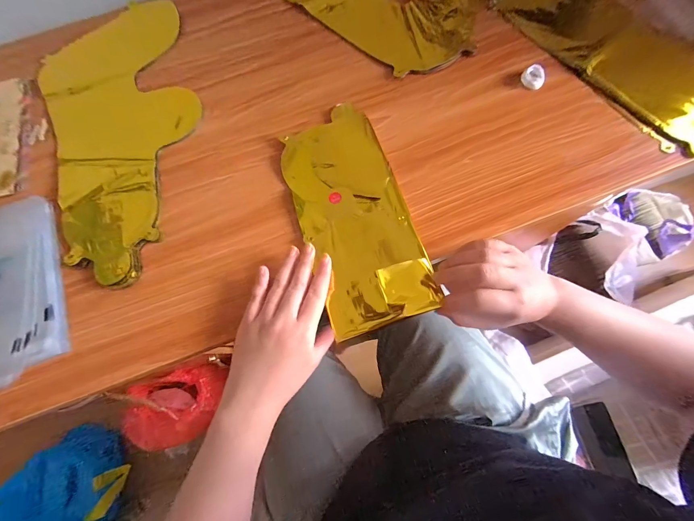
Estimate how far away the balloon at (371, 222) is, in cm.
35.4
